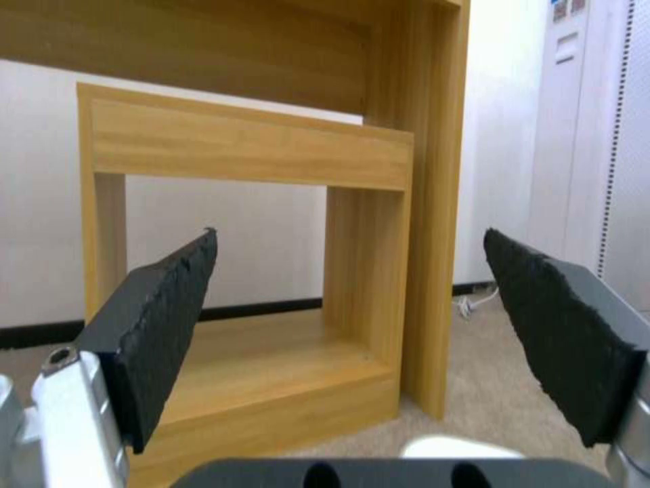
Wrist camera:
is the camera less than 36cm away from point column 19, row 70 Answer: No.
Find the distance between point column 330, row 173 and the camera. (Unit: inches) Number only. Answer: 23.6
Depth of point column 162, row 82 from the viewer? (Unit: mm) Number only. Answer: 777
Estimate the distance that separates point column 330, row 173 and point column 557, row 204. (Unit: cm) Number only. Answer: 92.5
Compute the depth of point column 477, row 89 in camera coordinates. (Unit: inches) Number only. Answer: 55.1
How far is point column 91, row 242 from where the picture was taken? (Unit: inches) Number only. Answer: 18.6
